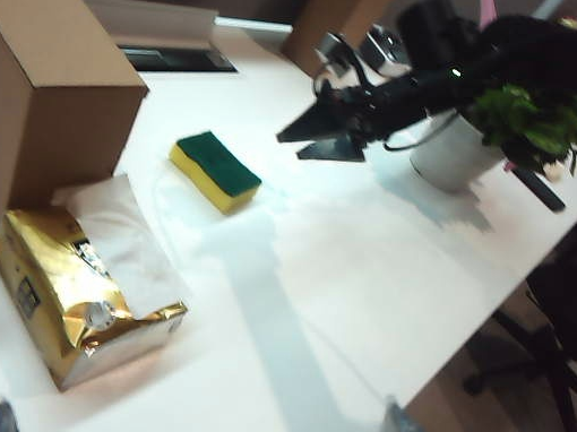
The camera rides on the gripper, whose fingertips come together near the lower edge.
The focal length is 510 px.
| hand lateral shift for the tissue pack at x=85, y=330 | left by 4 inches |
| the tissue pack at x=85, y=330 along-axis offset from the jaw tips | 8 inches |
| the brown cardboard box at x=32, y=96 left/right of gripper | left |
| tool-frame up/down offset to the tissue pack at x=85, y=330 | down by 7 inches |
